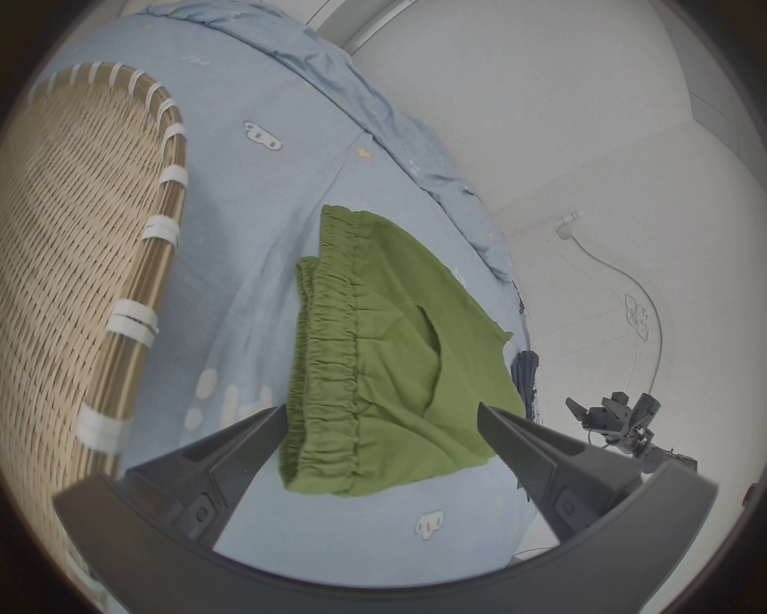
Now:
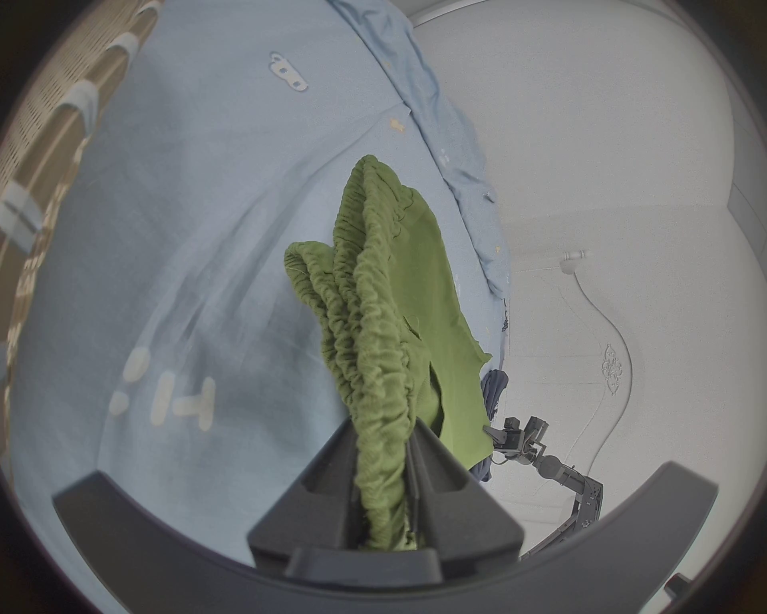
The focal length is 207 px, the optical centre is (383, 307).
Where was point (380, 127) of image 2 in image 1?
[351, 161]
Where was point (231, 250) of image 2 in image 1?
[263, 286]
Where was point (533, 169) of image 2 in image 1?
[503, 151]
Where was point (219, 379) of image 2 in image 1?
[272, 386]
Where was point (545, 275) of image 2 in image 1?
[546, 246]
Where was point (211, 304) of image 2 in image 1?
[256, 328]
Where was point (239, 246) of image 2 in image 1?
[268, 282]
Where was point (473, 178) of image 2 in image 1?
[447, 178]
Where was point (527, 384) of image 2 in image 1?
[559, 357]
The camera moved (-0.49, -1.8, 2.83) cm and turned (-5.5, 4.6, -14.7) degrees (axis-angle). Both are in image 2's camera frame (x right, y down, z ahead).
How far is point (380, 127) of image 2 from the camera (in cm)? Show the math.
In image 1: (351, 161)
Lens distortion: too large to triangulate
Depth by eye ≈ 22.0 cm
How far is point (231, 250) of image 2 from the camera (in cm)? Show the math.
In image 1: (263, 286)
Lens distortion: too large to triangulate
Depth by eye ≈ 9.3 cm
